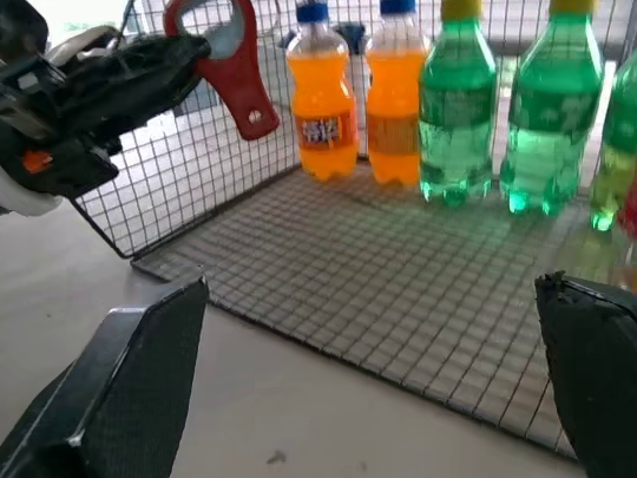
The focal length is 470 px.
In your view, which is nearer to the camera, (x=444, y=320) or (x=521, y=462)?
(x=521, y=462)

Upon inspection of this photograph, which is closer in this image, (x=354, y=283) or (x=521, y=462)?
(x=521, y=462)

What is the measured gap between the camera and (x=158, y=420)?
2.91 inches

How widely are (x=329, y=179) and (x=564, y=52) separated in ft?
0.76

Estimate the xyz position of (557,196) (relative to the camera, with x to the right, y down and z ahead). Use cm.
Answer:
(18.5, -3.3, 35.7)

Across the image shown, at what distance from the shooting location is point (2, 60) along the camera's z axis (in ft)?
0.71

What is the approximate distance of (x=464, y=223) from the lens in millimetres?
376

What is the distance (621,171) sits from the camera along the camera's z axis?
319 millimetres

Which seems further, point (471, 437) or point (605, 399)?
point (471, 437)

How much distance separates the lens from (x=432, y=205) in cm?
40.6

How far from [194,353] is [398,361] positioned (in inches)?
7.16

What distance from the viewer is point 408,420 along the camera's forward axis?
0.738ft

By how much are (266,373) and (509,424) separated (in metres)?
0.13

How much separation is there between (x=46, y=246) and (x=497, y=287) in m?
0.37

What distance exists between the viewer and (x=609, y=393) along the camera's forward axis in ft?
0.24

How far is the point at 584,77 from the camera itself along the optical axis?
312 mm

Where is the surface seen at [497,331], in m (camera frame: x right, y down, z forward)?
(0.105, 0.054, 0.270)

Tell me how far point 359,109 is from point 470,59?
136mm

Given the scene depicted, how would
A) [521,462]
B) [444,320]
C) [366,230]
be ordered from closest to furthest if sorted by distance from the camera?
[521,462] → [444,320] → [366,230]

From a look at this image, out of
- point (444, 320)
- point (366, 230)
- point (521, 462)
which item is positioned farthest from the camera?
point (366, 230)

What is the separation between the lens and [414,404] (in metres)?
0.23

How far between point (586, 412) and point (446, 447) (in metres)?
0.15

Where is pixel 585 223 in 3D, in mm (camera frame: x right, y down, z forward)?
(207, -12, 356)
